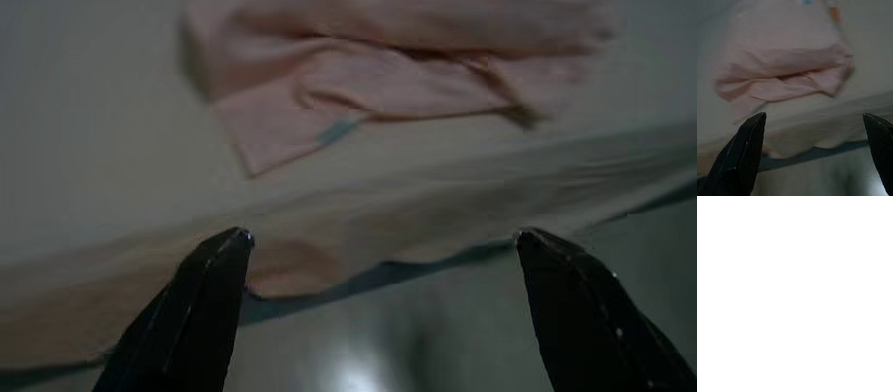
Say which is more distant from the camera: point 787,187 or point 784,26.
Point 787,187
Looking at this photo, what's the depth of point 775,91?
44.5 cm
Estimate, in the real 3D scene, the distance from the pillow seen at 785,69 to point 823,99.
12.6 cm
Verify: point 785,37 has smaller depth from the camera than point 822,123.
Yep
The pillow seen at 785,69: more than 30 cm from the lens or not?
Yep
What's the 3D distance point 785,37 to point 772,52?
4.7 cm
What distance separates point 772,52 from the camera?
40.0 cm
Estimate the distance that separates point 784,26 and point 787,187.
73.1 cm
